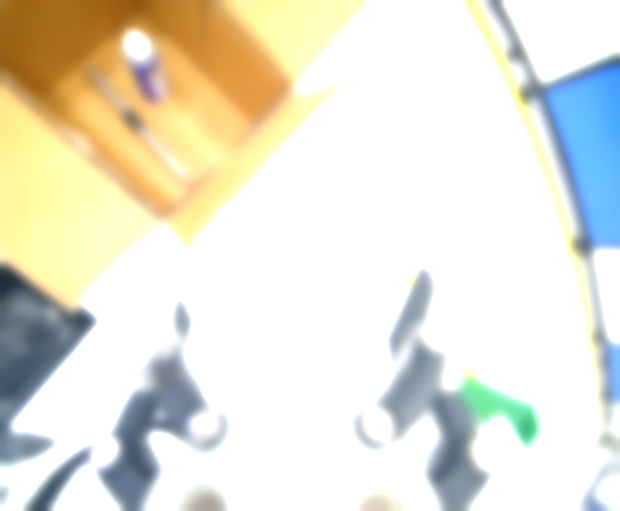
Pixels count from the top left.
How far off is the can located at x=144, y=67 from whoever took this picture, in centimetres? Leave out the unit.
28.9

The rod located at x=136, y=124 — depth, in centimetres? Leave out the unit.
35.9

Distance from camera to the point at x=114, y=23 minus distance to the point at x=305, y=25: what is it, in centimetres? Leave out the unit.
6.4

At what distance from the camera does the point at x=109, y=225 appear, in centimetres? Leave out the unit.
23.9

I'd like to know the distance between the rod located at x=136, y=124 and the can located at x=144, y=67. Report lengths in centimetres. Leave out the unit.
9.8

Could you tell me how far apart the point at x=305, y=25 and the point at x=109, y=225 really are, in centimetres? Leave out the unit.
32.3

